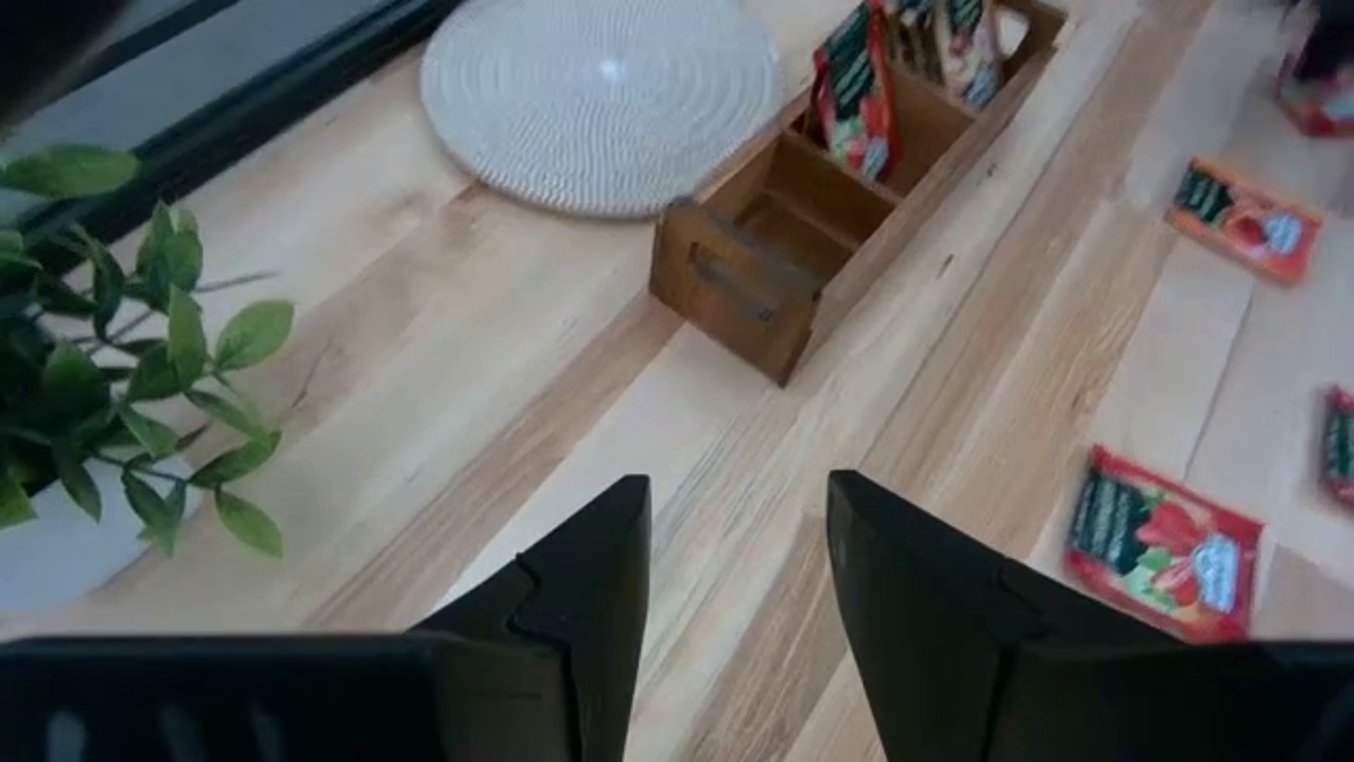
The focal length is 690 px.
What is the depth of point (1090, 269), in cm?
35.3
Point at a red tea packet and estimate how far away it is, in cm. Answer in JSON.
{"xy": [1164, 549], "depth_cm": 28.2}
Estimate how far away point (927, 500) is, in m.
0.286
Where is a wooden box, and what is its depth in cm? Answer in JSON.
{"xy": [792, 231], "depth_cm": 33.2}
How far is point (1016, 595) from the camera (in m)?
0.066
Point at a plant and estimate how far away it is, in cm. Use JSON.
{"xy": [81, 382], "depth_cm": 18.7}
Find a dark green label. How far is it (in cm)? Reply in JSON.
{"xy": [1206, 193], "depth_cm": 38.2}
